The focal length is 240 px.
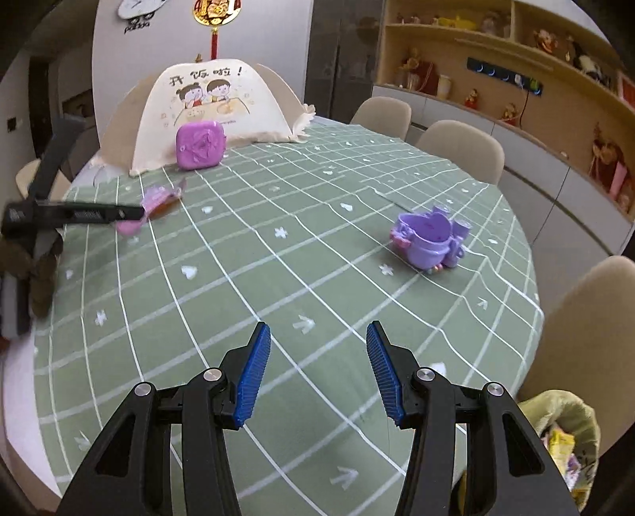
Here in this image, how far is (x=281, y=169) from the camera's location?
1.230ft

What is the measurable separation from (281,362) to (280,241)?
0.127m

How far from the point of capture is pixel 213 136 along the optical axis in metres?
0.338

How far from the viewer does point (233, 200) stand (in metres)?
0.293

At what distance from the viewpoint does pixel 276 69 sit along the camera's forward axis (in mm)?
1558

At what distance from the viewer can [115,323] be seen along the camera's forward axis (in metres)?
0.149

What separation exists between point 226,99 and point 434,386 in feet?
1.940

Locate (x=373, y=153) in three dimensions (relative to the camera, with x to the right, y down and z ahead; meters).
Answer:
(0.125, -0.257, 0.503)

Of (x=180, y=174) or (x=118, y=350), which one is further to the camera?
(x=180, y=174)

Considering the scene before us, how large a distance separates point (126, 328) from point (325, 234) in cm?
21.0

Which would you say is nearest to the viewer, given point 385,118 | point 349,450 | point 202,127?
point 349,450

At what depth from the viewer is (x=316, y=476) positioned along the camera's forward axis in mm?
98

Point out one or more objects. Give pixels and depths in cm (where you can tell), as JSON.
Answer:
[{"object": "pink package", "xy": [129, 227], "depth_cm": 23.4}, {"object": "cream mesh food cover", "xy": [206, 103]}, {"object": "yellow-green bag", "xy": [563, 432]}, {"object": "purple toy", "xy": [430, 237]}, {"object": "pink cube box", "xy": [200, 144], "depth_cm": 33.5}]

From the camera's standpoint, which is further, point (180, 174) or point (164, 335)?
point (180, 174)

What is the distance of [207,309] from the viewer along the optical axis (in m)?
0.174

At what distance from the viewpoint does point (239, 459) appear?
101 millimetres

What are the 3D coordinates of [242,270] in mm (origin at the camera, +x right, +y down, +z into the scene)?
(-66, 2, 208)

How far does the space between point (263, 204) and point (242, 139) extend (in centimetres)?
27.9
